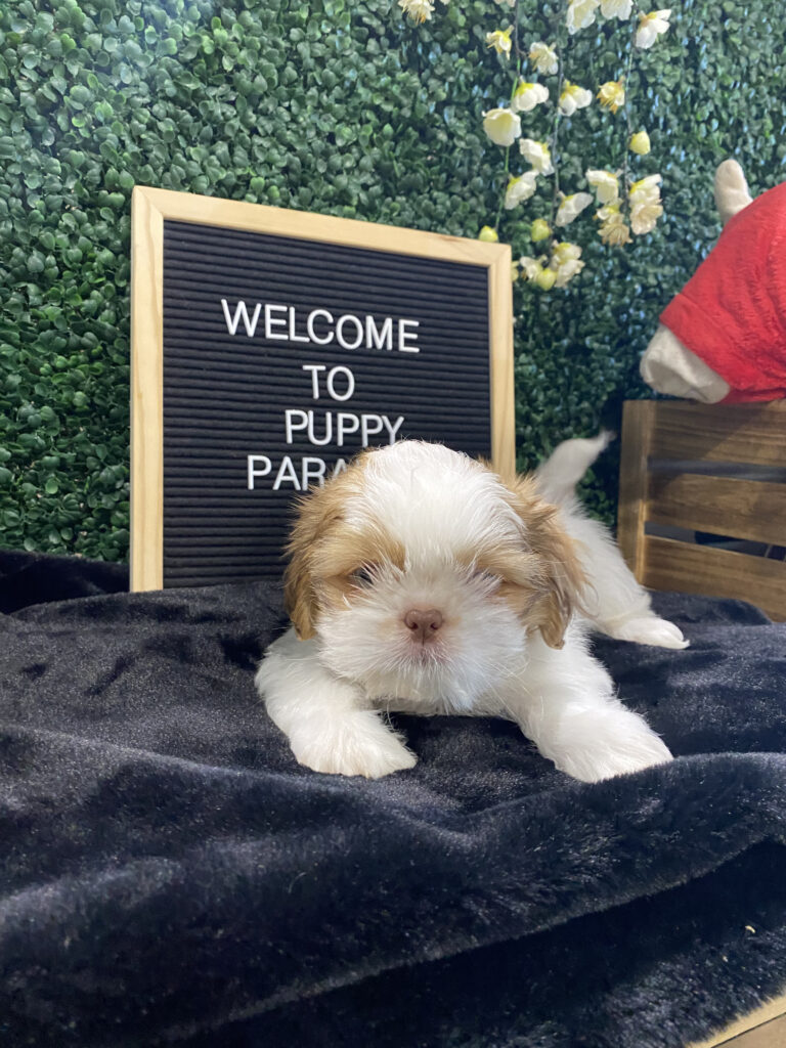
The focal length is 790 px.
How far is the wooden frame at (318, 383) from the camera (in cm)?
51.1
